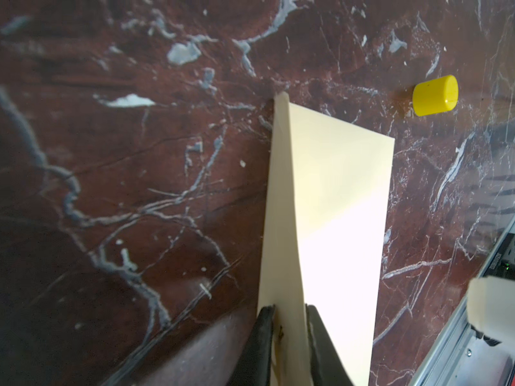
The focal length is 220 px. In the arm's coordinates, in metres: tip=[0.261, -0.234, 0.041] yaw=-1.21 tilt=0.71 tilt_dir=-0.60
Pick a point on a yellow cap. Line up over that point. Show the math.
Yellow cap: pixel (435, 94)
Where the gripper would land: (264, 293)
Gap right in the picture ≈ 0.146 m
Gap up in the picture ≈ 0.115 m
Picture right, in the arm's axes = (cos(yaw), sin(yaw)) = (cos(-1.21), sin(-1.21)) = (0.353, -0.936)
Picture up, in the arm's axes = (-sin(yaw), cos(yaw)) = (0.936, 0.353)
Move = gap right · picture right + gap up · picture up = 0.146 · (0.353, -0.936) + 0.115 · (0.936, 0.353) = (0.159, -0.096) m
Target = tip + move = (0.261, -0.234) + (0.159, -0.096) = (0.420, -0.330) m
Distance to move = √(0.159² + (-0.096)²) = 0.186 m
Lined up to begin with (within 0.02 m)? 0.186 ≥ 0.02, so no
